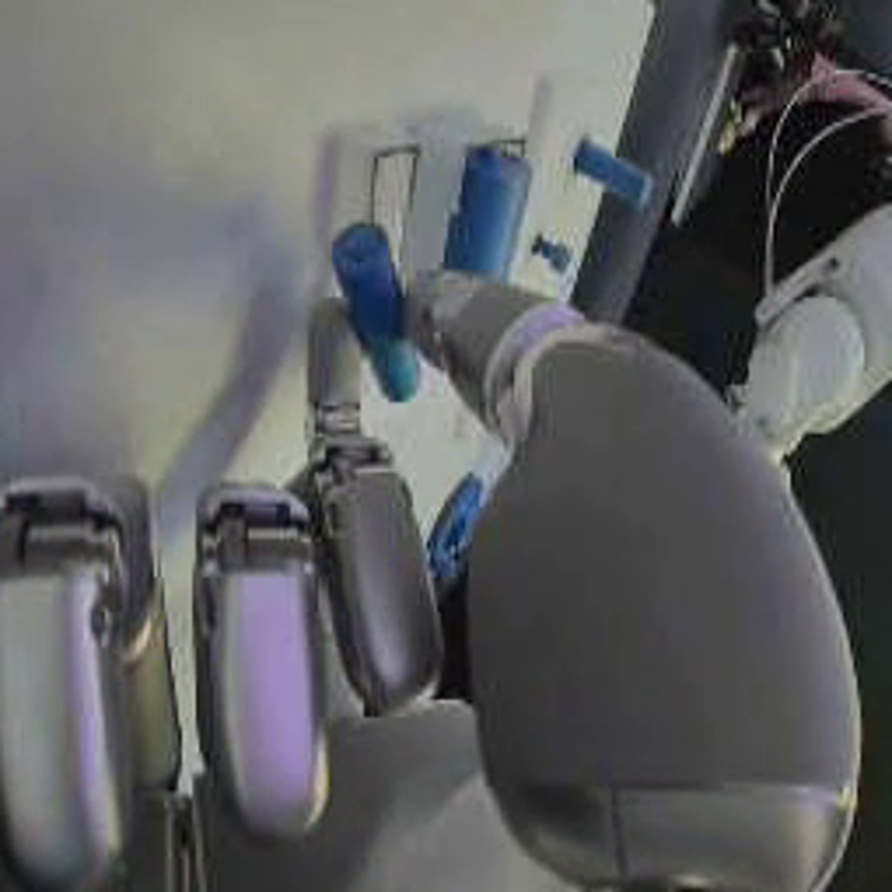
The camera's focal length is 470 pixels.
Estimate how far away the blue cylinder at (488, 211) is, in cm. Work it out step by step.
Physical span ~ 2.1 cm
Edges: (458, 204), (520, 219)
Span in the image = sqrt((520 - 458)**2 + (219 - 204)**2) = 64 px
Distance = focal length * physical span / span in the image = 470 * 2.1 / 64 = 15.4 cm
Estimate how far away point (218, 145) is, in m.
0.091
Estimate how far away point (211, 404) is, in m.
0.122
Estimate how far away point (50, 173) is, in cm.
6.4
